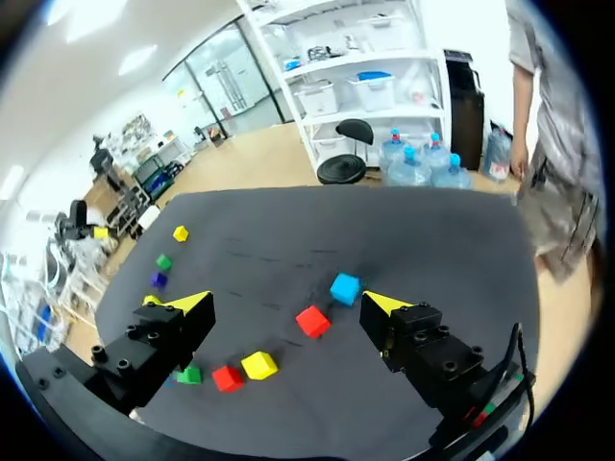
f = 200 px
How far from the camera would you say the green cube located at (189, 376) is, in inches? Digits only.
9
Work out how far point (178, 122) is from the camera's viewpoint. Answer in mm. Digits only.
3956
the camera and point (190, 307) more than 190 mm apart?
No
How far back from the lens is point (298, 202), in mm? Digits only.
462
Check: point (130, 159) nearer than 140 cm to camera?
No
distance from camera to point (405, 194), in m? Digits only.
0.37
